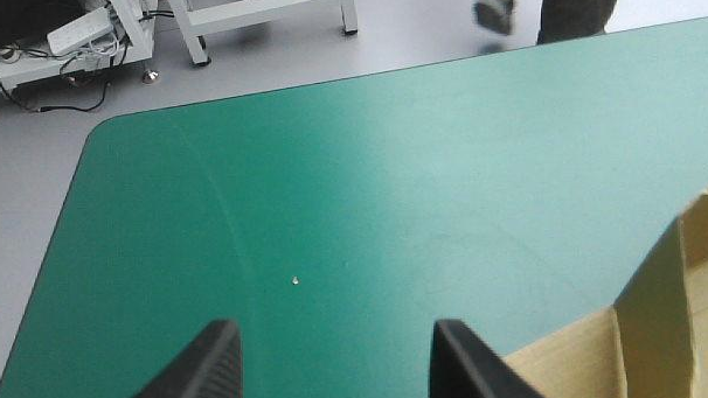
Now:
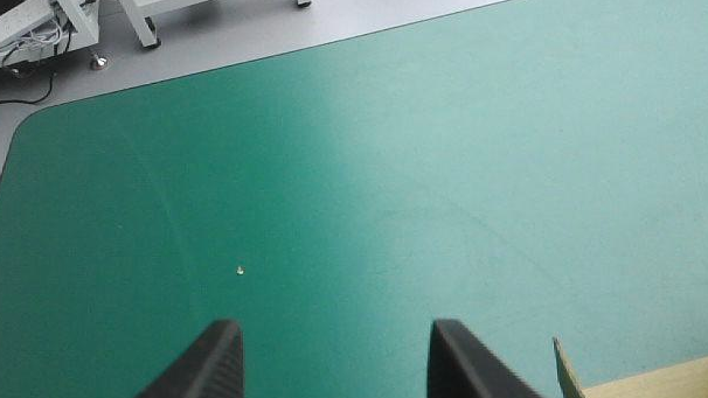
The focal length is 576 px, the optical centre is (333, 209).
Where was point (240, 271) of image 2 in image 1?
[295, 281]
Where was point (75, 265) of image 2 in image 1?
[139, 265]
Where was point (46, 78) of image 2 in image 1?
[99, 88]
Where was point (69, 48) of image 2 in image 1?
[124, 60]
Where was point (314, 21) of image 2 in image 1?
[363, 50]
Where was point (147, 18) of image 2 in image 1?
[200, 36]
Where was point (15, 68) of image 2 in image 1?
[72, 76]
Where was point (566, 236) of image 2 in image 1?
[616, 271]
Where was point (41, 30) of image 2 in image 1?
[99, 42]
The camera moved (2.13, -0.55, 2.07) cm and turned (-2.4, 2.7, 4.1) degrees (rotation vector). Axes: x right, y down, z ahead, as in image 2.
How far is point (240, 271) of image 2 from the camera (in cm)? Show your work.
Same point in image 1: (295, 281)
Lens distortion: small
With the camera's turn undone = (295, 281) rotated by (2.4, -2.7, -4.1) degrees = (272, 260)
Disparity in x = 272 - 240 = 32 px
Pixels from centre = 272 - 333 = -61 px
Depth = (focal length * move right - pixels from centre * move ahead) / disparity = (576 * 2.13 - (-61) * 2.07) / 32 = (1226.88 - (-126.27)) / 32 = 1353.15 / 32 = 42.3 cm
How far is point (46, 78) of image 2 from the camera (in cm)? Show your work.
Same point in image 1: (99, 88)
Lens distortion: small
With the camera's turn undone = (99, 88) rotated by (2.4, -2.7, -4.1) degrees = (55, 78)
Disparity in x = 55 - 46 = 9 px, too small to triangulate
Depth by eye ~ 211.8 cm
